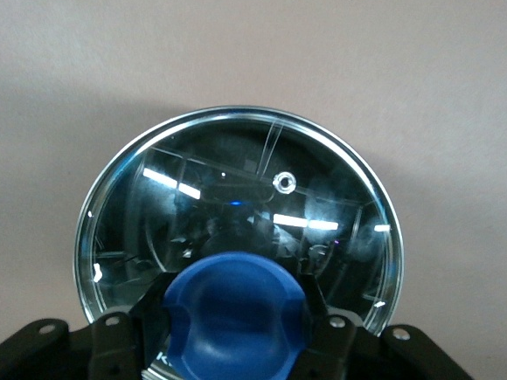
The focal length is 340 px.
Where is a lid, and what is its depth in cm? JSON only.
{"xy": [257, 181], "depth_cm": 19.3}
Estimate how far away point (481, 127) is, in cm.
25.7
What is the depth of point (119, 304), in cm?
18.8
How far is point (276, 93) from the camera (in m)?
0.251
